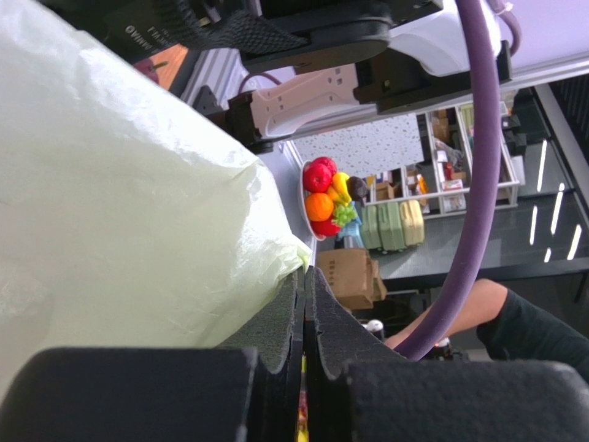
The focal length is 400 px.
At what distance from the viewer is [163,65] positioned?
0.578 m

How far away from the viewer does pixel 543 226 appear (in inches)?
162.48

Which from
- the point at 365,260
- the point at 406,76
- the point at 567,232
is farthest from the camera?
the point at 567,232

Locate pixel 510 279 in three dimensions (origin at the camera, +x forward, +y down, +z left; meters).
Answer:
(4.028, 0.600, -2.232)

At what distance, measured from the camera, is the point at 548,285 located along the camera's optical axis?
13.236ft

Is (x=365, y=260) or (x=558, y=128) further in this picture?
(x=558, y=128)

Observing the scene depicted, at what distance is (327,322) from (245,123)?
0.503 meters

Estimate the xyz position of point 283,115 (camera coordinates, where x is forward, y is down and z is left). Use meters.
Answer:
(0.505, -0.134, 0.014)

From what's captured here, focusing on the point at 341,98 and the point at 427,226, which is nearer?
the point at 341,98

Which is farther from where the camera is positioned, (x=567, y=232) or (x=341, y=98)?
(x=567, y=232)

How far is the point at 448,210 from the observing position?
4412mm

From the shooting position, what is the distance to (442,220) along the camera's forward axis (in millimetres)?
4549

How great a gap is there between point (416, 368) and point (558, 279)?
191.20 inches

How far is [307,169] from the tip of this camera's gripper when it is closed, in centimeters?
88.2

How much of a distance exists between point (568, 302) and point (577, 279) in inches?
10.14

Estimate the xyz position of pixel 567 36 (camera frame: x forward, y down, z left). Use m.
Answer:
(0.740, -0.353, -0.521)

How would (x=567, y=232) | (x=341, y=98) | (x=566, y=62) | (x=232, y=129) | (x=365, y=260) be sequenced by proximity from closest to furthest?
(x=341, y=98), (x=232, y=129), (x=566, y=62), (x=365, y=260), (x=567, y=232)

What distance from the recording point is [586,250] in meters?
3.893

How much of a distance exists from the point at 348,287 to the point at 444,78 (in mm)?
3243

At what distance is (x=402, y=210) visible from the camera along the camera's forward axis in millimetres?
4414

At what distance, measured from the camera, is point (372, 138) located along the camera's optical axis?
2669 millimetres

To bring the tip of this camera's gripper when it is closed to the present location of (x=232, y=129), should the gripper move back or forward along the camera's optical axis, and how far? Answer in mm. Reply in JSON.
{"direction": "forward", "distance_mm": 445}

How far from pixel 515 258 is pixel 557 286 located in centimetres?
52.1

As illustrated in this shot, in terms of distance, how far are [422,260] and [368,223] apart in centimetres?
73.6

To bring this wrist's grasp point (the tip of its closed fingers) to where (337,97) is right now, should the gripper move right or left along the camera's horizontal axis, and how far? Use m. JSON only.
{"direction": "right", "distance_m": 0.042}

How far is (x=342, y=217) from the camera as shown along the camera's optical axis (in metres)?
1.006

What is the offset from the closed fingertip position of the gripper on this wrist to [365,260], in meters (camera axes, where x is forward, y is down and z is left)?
(3.508, 0.344, -0.656)
